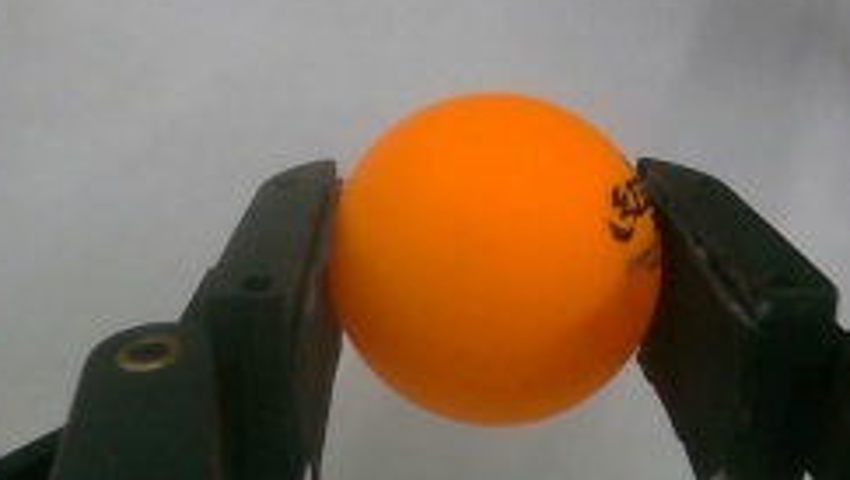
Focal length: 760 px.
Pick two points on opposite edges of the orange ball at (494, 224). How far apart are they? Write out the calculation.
Physical size ~ 3.3 cm
Edge pixels: (494, 96), (494, 422)
Size in pixels = 422 - 96 = 326 px
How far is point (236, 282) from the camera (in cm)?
7.4
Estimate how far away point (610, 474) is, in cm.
16.8
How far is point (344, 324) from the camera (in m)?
0.090
